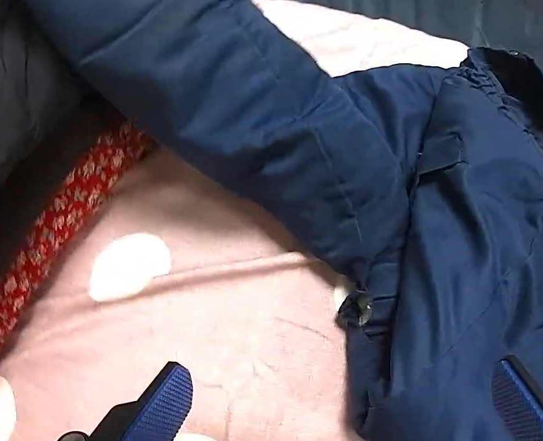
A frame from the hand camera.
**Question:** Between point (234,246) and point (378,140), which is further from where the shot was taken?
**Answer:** point (234,246)

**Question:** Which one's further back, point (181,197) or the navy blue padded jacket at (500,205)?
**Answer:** point (181,197)

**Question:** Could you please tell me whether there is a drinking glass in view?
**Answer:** No, there is no drinking glass in view.

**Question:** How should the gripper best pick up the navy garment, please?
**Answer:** Pinch a fold of fabric and lift gently.

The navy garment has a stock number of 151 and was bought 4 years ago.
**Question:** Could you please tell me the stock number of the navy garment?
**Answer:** 151

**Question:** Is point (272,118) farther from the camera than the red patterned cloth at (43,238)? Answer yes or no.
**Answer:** no

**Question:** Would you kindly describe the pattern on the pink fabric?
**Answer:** Large white dots

